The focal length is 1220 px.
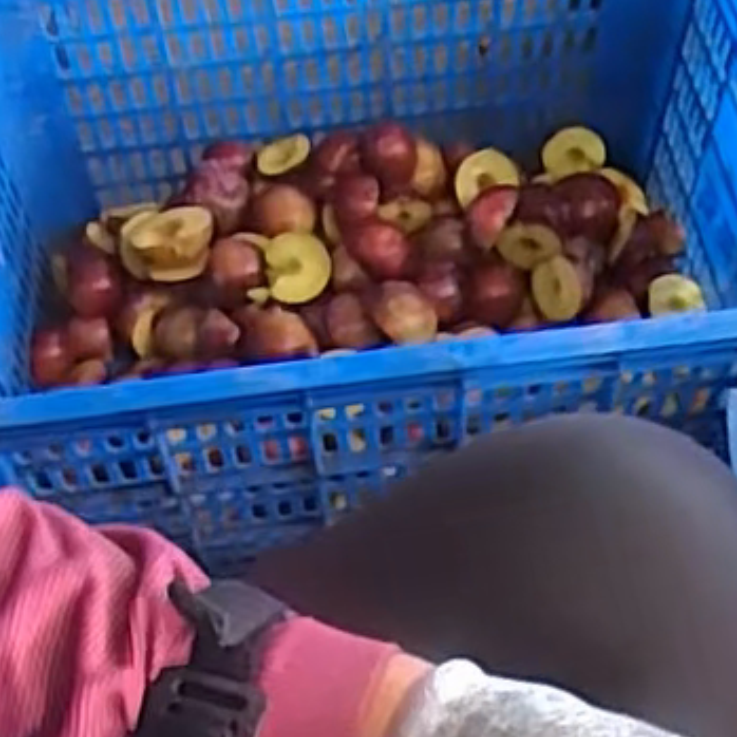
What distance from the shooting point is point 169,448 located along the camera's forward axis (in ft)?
2.241

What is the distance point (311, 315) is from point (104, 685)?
0.549 m

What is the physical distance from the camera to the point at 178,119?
940mm

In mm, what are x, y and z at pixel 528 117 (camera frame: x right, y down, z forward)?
(126, -197, 944)

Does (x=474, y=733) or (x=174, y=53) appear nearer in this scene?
(x=474, y=733)

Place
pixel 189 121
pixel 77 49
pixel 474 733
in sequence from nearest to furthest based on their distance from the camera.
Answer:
pixel 474 733, pixel 77 49, pixel 189 121

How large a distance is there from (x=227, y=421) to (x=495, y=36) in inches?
15.12

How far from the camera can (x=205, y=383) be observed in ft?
2.034

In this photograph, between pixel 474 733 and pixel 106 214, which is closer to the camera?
pixel 474 733

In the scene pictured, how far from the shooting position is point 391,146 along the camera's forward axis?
925mm

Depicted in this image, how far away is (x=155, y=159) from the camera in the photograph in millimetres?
975

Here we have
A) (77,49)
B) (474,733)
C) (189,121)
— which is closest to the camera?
(474,733)

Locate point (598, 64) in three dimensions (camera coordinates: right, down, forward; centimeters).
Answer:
(17.4, -22.9, 90.1)

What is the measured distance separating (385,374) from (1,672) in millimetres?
301

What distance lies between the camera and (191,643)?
37.4 cm

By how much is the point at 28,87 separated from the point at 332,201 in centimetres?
24.6

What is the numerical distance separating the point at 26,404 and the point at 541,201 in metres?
0.447

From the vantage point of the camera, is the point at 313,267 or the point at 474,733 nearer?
the point at 474,733

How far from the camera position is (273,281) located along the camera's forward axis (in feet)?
2.979

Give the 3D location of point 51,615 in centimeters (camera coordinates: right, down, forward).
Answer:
(-9.2, 7.1, 36.6)

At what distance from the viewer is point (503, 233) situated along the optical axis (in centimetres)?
93.1

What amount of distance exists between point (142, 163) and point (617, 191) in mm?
378

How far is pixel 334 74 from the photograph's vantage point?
921 millimetres
